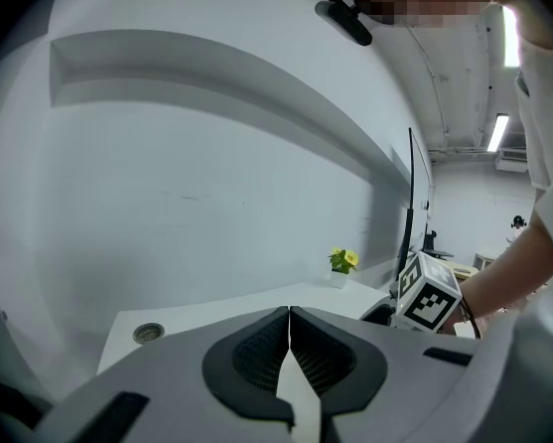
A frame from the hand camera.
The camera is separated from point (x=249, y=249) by 56 centimetres.
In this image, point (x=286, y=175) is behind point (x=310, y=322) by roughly 54 centimetres.
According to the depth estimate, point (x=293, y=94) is 51 centimetres from the camera.
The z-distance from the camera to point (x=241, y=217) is 53 centimetres.
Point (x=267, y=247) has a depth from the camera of 60 centimetres.
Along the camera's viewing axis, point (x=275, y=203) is 60 centimetres out.
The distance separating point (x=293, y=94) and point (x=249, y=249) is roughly 65 centimetres.
